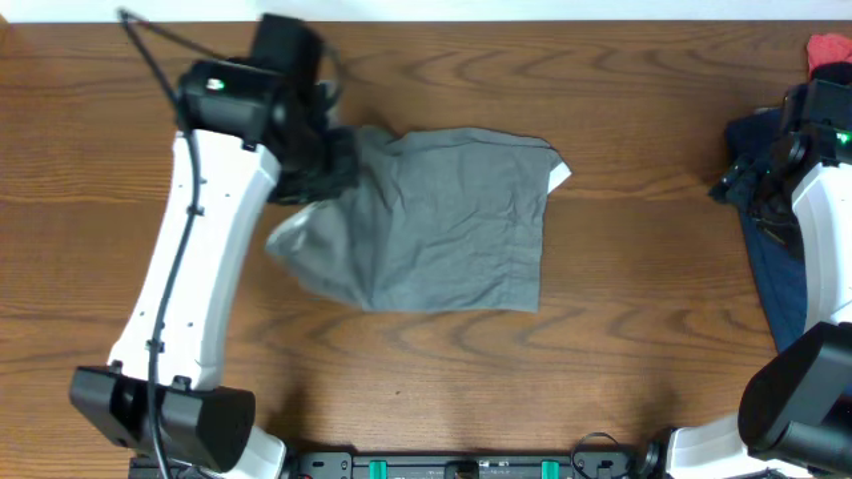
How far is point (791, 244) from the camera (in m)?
0.704
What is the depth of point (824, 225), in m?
0.508
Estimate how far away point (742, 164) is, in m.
0.760
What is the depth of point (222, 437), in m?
0.444
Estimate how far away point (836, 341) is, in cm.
42.2
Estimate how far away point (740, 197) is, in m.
0.733
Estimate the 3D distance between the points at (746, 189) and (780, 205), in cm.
8.8
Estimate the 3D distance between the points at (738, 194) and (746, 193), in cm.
0.9
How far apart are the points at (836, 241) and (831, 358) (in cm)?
11.5
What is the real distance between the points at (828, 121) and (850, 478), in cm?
34.3
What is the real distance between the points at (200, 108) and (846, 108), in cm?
61.1
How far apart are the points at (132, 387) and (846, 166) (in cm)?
61.7
